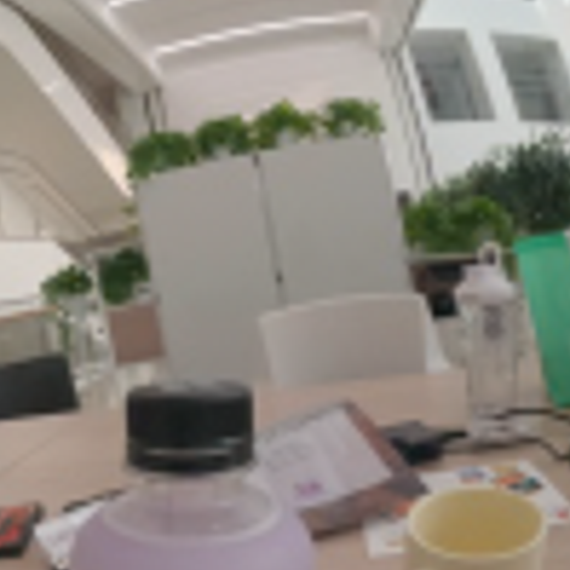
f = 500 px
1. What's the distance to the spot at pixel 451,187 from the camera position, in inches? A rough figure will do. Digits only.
212
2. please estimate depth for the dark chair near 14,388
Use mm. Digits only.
1444
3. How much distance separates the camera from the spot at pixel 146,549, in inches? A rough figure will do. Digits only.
3
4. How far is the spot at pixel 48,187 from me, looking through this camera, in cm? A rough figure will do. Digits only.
627
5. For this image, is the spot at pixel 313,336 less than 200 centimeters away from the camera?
yep
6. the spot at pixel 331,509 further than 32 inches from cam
nope
